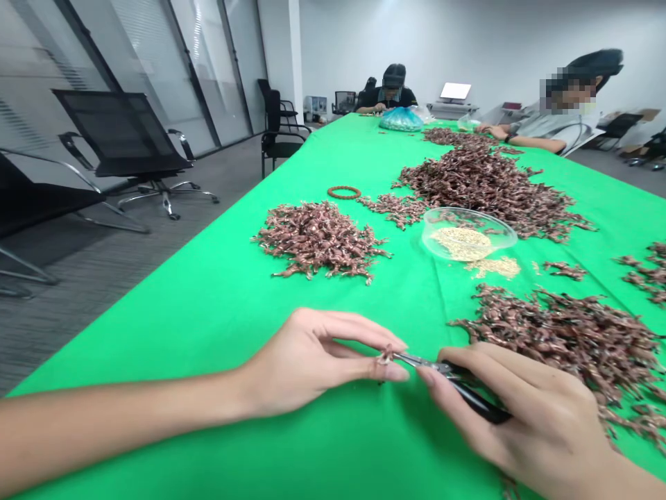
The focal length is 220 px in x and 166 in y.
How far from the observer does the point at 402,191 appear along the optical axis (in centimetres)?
57.8

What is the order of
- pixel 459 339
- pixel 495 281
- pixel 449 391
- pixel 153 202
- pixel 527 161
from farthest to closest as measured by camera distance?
pixel 153 202 → pixel 527 161 → pixel 495 281 → pixel 459 339 → pixel 449 391

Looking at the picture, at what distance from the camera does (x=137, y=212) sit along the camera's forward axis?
1676 mm

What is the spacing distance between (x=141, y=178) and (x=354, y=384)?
2.038 metres

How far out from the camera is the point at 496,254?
0.378 meters

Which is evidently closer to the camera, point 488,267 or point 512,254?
point 488,267

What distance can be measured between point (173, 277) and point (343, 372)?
0.884ft

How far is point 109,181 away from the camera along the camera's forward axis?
1375mm

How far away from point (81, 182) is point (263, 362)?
1702 millimetres

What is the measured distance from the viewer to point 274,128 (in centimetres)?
194.7

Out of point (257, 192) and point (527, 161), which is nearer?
point (257, 192)

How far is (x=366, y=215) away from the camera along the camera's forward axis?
0.463 m

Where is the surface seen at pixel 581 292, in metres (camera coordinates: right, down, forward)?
(0.367, 0.083, 0.312)

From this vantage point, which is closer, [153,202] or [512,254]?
[512,254]

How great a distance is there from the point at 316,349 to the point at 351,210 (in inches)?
14.95

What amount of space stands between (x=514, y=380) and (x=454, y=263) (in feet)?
0.800

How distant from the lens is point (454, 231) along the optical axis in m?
0.401

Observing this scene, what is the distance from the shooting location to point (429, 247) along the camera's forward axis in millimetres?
381

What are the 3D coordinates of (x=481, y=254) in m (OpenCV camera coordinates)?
(0.241, 0.009, 0.348)

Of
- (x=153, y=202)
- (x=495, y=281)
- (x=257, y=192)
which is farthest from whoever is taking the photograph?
(x=153, y=202)

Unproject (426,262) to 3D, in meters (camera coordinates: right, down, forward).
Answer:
(0.150, 0.027, 0.348)

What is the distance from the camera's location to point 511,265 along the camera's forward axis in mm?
354

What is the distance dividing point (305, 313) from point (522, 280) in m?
0.348
